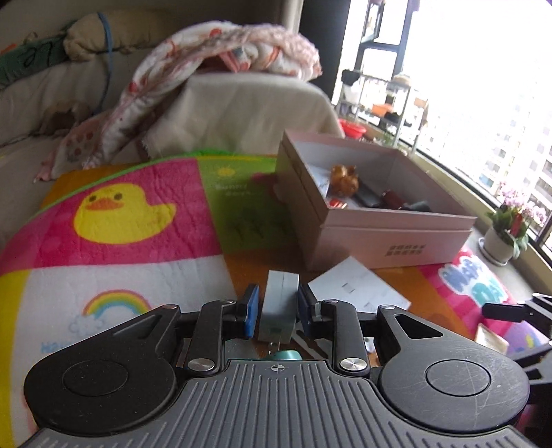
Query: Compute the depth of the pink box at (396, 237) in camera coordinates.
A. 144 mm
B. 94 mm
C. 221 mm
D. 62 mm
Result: C
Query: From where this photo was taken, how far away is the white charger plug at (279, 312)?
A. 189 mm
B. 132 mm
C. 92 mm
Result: B
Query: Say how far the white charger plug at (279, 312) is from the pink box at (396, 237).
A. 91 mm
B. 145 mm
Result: B
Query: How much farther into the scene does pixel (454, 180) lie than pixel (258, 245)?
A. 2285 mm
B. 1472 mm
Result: B
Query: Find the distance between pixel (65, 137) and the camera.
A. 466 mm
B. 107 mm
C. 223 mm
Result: A
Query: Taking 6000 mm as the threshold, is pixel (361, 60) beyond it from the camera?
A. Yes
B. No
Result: B
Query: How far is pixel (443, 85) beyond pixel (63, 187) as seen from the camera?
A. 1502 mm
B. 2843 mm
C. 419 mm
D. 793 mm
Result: A
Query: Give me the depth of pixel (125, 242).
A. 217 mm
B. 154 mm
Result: A
